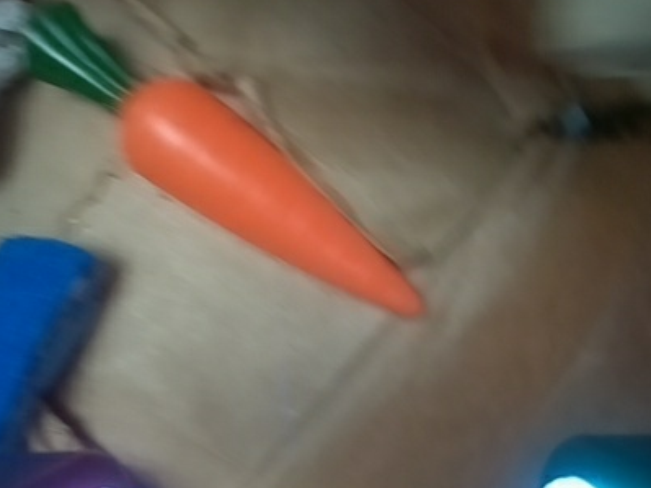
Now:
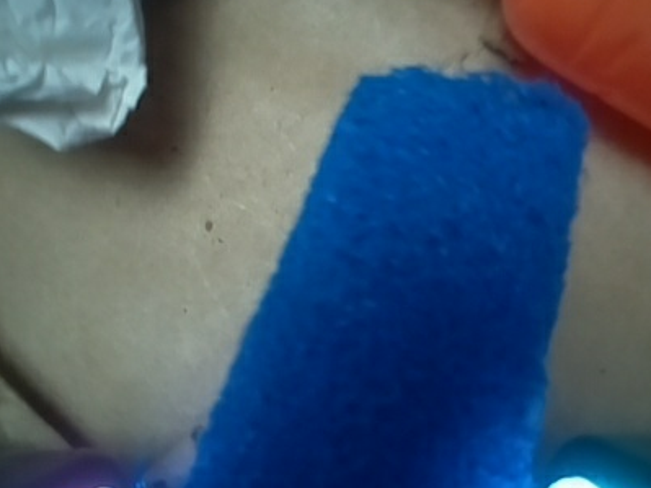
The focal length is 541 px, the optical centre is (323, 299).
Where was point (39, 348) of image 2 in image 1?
out of view
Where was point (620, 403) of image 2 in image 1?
[185, 325]
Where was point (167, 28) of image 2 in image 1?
[6, 113]
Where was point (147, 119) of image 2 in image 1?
out of view
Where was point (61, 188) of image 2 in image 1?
out of view
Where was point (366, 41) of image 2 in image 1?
[96, 135]
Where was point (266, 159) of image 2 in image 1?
[43, 185]
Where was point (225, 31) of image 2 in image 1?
[33, 119]
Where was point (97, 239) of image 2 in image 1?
out of view
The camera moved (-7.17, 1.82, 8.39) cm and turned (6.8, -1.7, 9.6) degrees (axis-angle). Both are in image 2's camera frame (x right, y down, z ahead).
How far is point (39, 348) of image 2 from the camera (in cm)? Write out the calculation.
In image 1: out of view, so can't triangulate
Estimated depth ≈ 7.3 cm
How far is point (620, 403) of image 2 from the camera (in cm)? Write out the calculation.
In image 1: (185, 325)
Lens distortion: too large to triangulate
Estimated depth ≈ 7.0 cm
